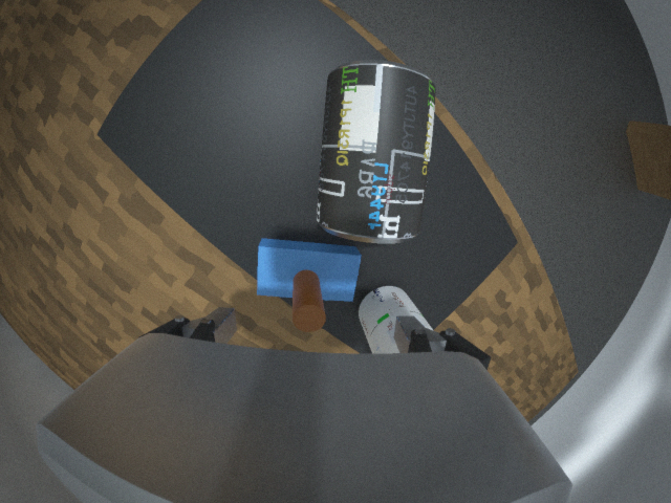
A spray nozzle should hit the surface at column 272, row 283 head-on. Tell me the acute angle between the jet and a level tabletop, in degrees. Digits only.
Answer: 90
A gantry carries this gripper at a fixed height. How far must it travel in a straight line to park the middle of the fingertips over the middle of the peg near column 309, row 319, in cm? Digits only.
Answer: 1.5
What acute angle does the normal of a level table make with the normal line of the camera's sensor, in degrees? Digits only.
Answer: 22
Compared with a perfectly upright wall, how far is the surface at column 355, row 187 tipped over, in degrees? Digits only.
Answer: 60
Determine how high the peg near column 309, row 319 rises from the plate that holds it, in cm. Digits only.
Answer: 5.3
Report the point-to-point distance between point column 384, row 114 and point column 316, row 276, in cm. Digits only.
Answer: 12.9
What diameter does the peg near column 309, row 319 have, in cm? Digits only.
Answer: 2.1
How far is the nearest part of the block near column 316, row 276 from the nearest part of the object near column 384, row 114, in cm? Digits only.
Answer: 2.4
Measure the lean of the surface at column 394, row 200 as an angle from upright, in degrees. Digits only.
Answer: 84
